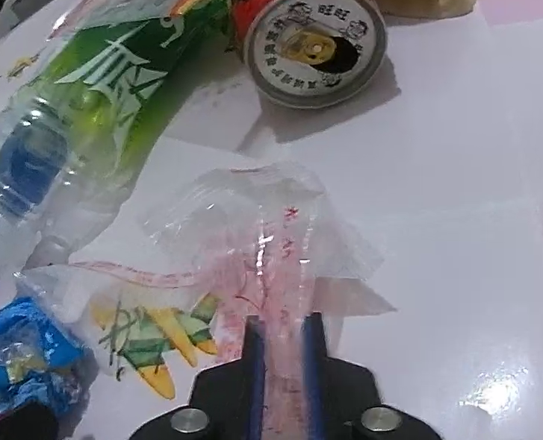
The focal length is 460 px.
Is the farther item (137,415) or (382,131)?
(382,131)

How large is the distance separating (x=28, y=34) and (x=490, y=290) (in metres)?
0.620

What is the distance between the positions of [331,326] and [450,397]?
46 mm

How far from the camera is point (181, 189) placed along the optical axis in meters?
0.213

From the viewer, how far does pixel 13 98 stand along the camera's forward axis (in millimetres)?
199

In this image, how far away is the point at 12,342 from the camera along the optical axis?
161 mm

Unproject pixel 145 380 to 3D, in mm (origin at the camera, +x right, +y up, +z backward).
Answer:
(-49, -62, -164)

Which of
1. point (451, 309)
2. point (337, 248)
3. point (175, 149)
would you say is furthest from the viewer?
point (175, 149)

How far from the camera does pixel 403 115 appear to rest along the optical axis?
0.183 metres

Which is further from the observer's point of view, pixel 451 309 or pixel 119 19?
pixel 119 19

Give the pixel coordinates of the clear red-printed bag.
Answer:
(270, 244)

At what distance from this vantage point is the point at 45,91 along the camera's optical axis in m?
0.195

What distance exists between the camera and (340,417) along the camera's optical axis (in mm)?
81

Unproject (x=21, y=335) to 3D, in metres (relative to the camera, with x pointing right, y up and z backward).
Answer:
(-0.102, -0.047, -0.162)

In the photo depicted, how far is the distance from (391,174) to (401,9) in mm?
108

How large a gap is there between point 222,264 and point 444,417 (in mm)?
88

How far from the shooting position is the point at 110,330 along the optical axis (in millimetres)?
185

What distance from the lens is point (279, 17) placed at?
163mm
